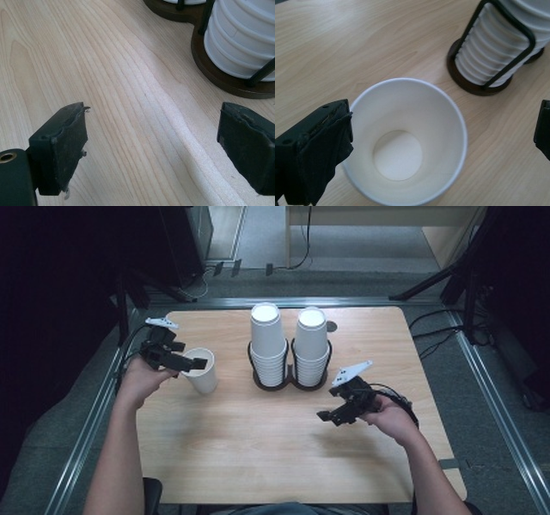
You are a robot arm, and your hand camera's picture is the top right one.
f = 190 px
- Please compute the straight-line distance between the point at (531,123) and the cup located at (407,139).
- 18.5 cm.
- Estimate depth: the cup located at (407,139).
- 23.4 cm.
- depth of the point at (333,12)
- 30.4 cm.
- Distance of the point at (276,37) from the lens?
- 27.3 cm.
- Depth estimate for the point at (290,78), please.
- 25.1 cm.
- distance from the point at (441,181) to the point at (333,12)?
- 30.1 cm.
